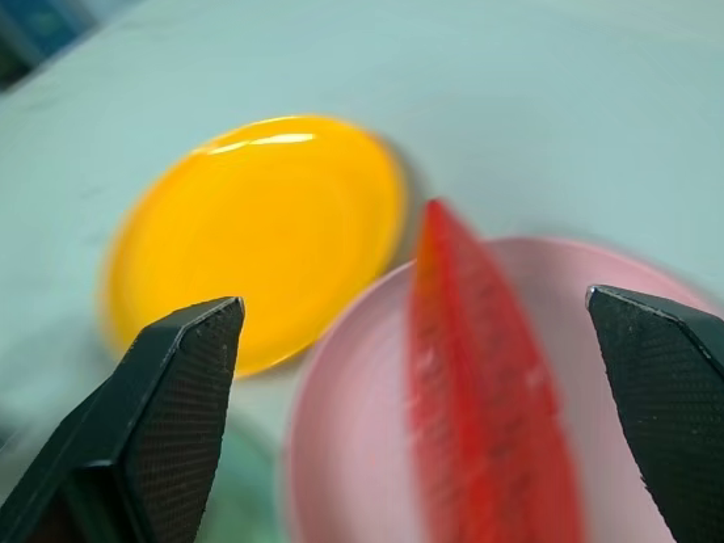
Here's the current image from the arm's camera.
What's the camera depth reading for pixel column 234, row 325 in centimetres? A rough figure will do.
around 10 cm
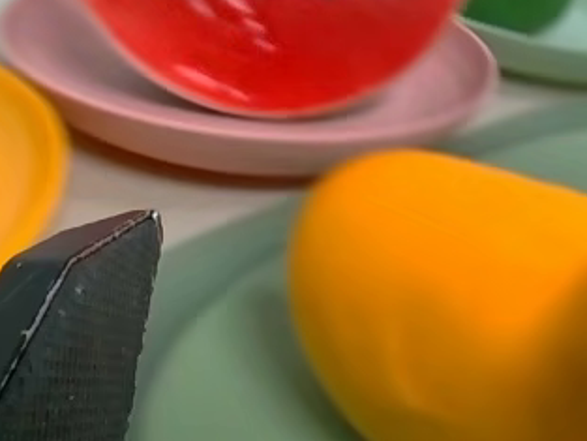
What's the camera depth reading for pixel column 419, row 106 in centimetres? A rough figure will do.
around 30 cm
